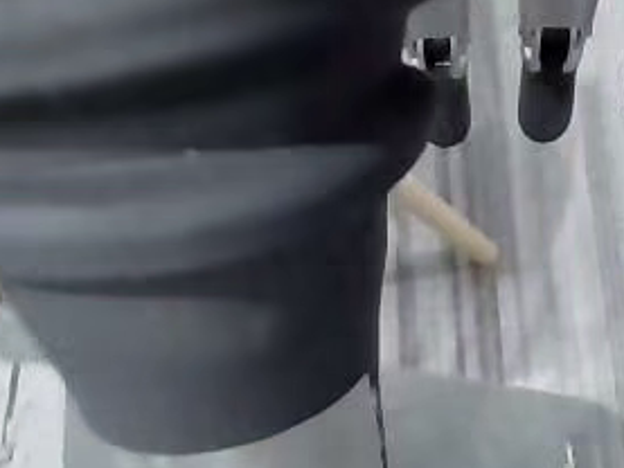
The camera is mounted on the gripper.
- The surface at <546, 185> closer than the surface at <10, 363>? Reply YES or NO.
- NO.
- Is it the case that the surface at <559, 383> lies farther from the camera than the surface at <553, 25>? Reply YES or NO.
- YES.
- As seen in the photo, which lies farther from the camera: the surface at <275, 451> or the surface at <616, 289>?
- The surface at <616, 289>.
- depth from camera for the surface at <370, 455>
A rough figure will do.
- Approx. 3 inches.
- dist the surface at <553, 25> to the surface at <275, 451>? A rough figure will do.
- Approx. 5 inches.
